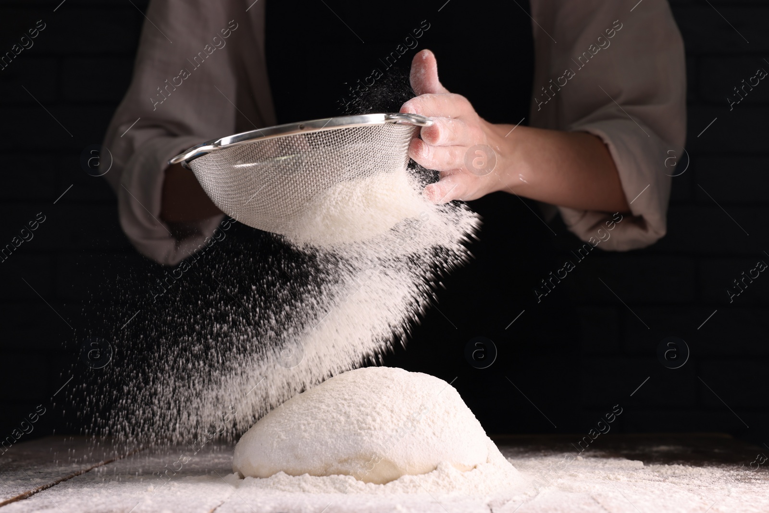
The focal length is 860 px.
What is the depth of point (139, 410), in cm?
78.8
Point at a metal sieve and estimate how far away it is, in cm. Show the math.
Position in the image: (298, 165)
Opposite edges: (203, 188), (431, 123)
Size in the image = √((431 − 203)² + (188 − 123)²) = 237 px
Actual size ≈ 19.4 cm
Distance from the camera = focal length × actual size / size in the image = 860 × 19.4 / 237 = 70.4 cm
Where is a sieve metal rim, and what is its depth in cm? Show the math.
Position in the image: (298, 128)
Opposite edges: (168, 161), (431, 119)
Size in the image = √((431 − 168)² + (161 − 119)²) = 266 px
Actual size ≈ 20.0 cm
Distance from the camera = focal length × actual size / size in the image = 860 × 20.0 / 266 = 64.7 cm
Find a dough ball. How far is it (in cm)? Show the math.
Position in the image: (366, 429)
Opposite edges: (239, 441), (477, 420)
Size in the image = √((477 − 239)² + (441 − 420)²) = 239 px
Actual size ≈ 19.0 cm
Distance from the camera = focal length × actual size / size in the image = 860 × 19.0 / 239 = 68.4 cm
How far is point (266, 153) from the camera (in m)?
0.688
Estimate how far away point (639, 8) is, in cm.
102.9
